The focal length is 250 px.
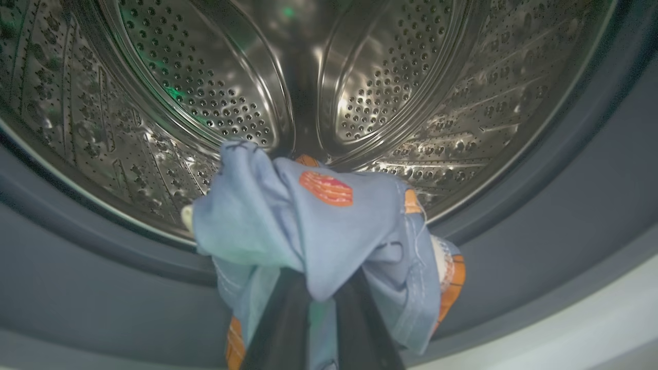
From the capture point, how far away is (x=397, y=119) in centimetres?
40.1

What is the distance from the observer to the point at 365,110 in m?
0.39

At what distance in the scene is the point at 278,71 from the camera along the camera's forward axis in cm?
34.9

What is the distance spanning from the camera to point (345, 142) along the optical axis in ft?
1.33

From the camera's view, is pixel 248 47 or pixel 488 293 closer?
pixel 488 293

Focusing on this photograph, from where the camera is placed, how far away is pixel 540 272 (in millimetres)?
113

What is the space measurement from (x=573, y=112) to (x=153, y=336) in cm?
23.6

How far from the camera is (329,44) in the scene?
0.33 meters

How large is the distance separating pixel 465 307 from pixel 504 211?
0.184ft

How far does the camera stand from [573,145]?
0.12 m

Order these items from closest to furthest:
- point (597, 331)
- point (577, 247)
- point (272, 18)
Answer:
point (577, 247)
point (597, 331)
point (272, 18)

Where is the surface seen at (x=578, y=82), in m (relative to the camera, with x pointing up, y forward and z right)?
(0.049, 0.120, 0.127)

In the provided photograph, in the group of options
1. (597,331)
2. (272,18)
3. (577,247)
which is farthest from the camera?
(272,18)

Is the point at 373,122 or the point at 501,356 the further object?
the point at 373,122

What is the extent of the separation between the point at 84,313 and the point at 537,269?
0.683 feet

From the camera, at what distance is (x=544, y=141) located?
132 millimetres

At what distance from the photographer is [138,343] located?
112mm

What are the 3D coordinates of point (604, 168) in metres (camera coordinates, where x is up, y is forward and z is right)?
(0.005, 0.101, 0.118)

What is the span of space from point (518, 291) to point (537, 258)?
18 mm

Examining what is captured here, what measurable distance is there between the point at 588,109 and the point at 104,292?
9.81 inches

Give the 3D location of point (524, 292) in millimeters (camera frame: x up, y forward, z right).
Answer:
(-54, 115, 93)

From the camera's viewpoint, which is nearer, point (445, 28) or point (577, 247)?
point (577, 247)

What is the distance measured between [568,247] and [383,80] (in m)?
0.32
